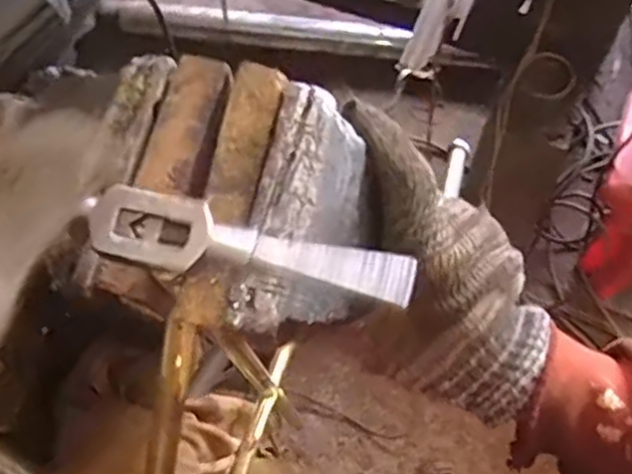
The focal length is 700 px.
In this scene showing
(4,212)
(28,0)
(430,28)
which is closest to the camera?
(4,212)

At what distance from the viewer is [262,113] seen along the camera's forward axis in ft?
1.090

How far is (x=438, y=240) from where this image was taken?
334mm

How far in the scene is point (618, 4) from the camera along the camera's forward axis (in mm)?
1109

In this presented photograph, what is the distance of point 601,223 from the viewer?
1169mm

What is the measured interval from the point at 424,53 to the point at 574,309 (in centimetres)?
56.9

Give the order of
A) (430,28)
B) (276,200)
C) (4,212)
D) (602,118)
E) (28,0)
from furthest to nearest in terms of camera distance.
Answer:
(602,118) → (430,28) → (28,0) → (276,200) → (4,212)

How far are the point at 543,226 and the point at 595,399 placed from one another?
981 millimetres

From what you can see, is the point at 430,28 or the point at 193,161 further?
the point at 430,28

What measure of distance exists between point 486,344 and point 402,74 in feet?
2.604

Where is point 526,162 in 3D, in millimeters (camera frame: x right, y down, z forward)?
(375, -132, 1227)

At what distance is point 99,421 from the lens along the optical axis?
0.448 metres

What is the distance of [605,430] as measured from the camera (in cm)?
34.4

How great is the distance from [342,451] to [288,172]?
101.8cm

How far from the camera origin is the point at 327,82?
4.761 ft

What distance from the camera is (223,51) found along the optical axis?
1434 millimetres

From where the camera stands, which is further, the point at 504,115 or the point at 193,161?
the point at 504,115

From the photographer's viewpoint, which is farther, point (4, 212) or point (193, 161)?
point (193, 161)

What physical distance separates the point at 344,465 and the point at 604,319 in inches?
21.43

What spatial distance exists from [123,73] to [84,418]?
0.226m

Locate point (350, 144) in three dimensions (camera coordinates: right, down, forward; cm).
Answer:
(1.7, -4.4, 33.5)

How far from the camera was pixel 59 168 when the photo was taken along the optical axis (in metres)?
0.233

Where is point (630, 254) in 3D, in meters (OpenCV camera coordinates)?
(0.558, 0.031, 1.210)
